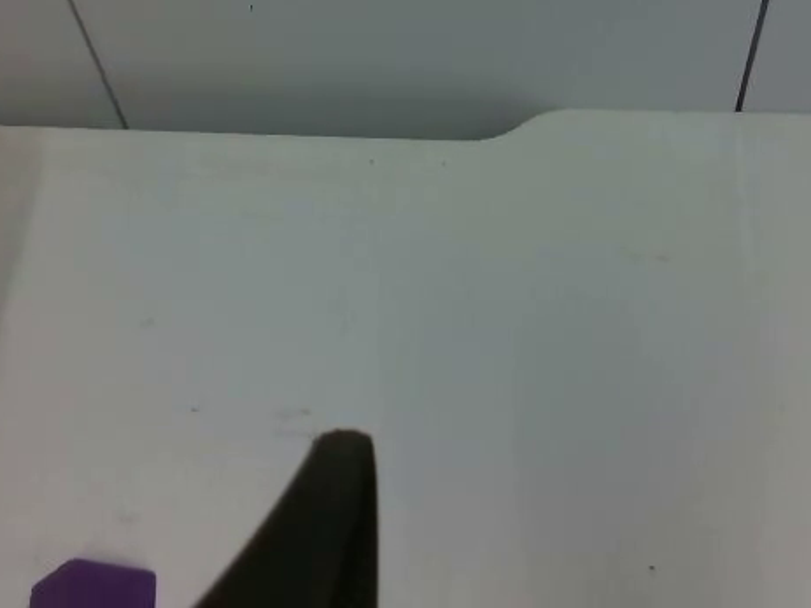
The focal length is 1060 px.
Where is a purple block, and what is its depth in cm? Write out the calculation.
Position in the image: (83, 582)
Edges: (37, 583), (155, 583)
Span in the image = 155 - 37 = 118 px
Actual span ≈ 5.5 cm
Depth = focal length * actual span / span in the image = 1060 * 5.5 / 118 = 49.4 cm
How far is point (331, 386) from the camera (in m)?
0.554
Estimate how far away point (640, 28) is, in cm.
59.8
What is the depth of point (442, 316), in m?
0.576
